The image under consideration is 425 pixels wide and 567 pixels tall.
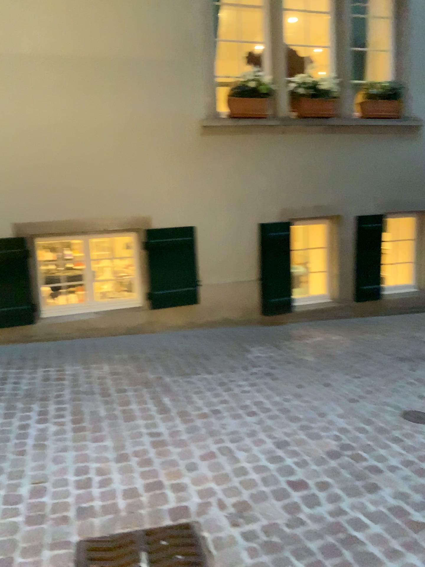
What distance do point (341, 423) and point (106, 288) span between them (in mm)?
2931

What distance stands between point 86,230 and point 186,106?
5.22ft

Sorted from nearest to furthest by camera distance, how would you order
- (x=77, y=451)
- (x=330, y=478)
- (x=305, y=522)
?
(x=305, y=522) < (x=330, y=478) < (x=77, y=451)

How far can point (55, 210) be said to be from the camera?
4516 mm

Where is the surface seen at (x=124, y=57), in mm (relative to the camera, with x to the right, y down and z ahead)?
(-832, -2085, 4488)

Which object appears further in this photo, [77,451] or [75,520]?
[77,451]

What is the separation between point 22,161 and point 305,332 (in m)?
3.23

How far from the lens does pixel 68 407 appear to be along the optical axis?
10.1 ft

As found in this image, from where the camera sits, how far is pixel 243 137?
16.4ft

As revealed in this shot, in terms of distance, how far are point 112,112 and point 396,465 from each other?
3.81 m

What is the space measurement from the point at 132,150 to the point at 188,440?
3010mm

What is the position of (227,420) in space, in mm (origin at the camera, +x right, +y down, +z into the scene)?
(101, 886, 2918)

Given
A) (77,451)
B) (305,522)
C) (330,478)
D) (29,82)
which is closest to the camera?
(305,522)

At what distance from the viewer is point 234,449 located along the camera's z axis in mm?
2584

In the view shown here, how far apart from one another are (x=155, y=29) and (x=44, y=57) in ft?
3.55

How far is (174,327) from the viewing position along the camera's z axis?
4934 mm

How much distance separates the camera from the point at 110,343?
4449mm

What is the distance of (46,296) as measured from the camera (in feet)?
15.8

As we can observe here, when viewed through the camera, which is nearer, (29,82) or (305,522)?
(305,522)

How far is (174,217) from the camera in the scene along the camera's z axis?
16.1 ft

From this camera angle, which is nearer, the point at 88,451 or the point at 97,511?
the point at 97,511

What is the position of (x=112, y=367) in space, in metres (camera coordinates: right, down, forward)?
(-0.80, 0.73, 3.82)

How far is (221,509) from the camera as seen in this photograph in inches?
83.0
